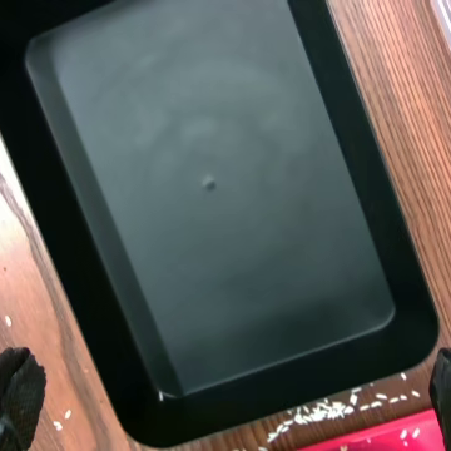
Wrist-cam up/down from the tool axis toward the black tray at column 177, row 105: Up.
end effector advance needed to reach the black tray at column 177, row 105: 19 centimetres.
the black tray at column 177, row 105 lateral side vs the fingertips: Left.
